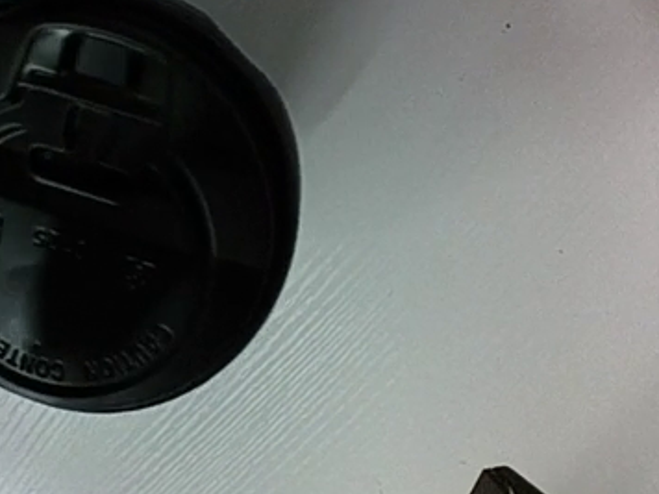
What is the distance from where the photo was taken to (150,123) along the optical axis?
0.359 feet

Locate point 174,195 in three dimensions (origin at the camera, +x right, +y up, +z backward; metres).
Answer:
(-0.028, 0.009, -0.114)

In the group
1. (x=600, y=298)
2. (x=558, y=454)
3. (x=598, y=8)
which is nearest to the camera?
(x=598, y=8)

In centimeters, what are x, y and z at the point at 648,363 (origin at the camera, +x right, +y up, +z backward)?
(14.1, -5.2, -25.5)

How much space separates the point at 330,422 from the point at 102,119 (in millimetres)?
172

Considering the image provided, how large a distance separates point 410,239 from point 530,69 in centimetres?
7.3

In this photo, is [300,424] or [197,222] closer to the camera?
[197,222]

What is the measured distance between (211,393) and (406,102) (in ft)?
0.42

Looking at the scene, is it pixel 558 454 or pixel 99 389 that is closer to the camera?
pixel 99 389

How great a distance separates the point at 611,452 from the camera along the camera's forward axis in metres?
0.27

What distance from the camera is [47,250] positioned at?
113mm

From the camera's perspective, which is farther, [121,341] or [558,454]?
[558,454]

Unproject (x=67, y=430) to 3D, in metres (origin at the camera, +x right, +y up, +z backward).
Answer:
(-0.104, -0.077, -0.238)

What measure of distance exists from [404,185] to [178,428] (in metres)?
0.13

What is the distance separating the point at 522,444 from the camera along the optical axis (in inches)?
10.26

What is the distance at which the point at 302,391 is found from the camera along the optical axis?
0.789ft

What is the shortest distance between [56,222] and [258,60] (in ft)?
0.35

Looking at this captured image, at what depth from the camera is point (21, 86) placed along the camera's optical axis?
0.10m

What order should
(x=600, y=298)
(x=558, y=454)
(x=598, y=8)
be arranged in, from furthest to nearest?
(x=558, y=454), (x=600, y=298), (x=598, y=8)

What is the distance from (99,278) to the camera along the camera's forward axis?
11.6 centimetres

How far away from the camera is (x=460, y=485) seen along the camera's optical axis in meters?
0.26

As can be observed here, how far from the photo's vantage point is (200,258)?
11.8 centimetres

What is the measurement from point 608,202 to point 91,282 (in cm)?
19.1
